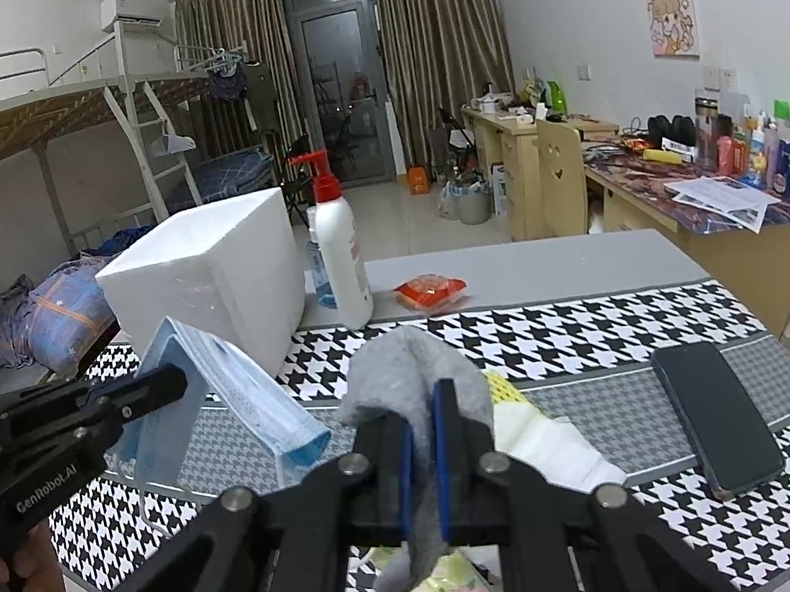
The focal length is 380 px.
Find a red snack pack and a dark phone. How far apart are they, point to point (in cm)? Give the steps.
Red snack pack: at (431, 289), depth: about 43.6 cm
Dark phone: at (716, 416), depth: about 22.5 cm
Difference across the image: about 24.7 cm
Depth difference = 43.6 - 22.5 = 21.1 cm
Total distance = sqrt(difference across the image^2 + depth difference^2) = sqrt(24.7^2 + 21.1^2) = 32.5 cm
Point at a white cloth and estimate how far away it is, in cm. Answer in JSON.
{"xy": [551, 445], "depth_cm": 23.8}
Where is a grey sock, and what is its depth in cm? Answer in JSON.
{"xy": [414, 377], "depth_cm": 11.2}
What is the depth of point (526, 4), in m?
2.31
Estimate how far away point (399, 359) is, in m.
0.12
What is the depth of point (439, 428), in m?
0.09
